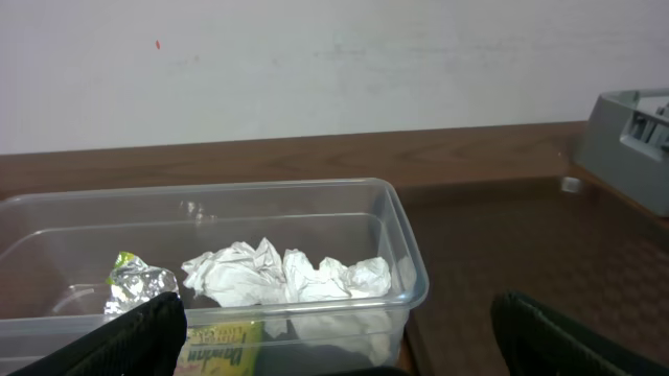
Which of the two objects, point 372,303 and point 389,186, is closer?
point 372,303

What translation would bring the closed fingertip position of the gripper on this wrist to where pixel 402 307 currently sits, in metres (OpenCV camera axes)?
(0.036, 0.029, 0.083)

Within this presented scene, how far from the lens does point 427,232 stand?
1.233 feet

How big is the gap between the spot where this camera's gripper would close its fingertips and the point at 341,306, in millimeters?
90

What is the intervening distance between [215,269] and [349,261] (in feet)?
0.396

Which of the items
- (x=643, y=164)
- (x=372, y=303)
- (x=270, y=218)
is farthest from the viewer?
(x=643, y=164)

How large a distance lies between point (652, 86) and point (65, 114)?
104.1 cm

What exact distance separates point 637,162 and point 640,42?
317mm

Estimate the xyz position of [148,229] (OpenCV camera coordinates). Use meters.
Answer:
(-0.164, 0.035, 0.294)

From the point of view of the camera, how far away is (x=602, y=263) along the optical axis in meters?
0.331

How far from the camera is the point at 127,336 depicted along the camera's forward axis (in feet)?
0.231

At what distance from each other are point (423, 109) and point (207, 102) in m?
0.375

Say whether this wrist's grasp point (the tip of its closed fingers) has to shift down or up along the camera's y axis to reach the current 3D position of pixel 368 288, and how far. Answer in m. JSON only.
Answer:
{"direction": "down", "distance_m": 0.041}

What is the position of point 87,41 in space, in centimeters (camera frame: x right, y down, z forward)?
(-37.7, -22.3, 50.6)

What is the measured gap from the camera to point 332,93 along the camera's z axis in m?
0.579

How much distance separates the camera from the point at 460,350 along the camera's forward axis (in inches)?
10.11

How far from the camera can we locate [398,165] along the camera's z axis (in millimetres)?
517

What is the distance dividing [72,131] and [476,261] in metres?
0.654

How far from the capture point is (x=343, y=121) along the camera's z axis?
0.606 meters

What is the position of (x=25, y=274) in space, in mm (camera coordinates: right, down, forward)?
(-255, 70, 275)

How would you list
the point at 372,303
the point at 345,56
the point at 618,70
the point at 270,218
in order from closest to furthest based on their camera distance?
1. the point at 372,303
2. the point at 270,218
3. the point at 345,56
4. the point at 618,70

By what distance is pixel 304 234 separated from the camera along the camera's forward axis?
307mm

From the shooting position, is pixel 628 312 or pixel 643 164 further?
pixel 643 164

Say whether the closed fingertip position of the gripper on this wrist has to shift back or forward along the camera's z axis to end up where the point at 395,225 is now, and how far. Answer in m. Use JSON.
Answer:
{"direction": "forward", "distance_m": 0.150}

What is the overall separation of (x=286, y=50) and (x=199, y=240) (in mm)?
358

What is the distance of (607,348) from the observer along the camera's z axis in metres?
0.062

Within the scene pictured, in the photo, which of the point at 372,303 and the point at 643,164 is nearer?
the point at 372,303
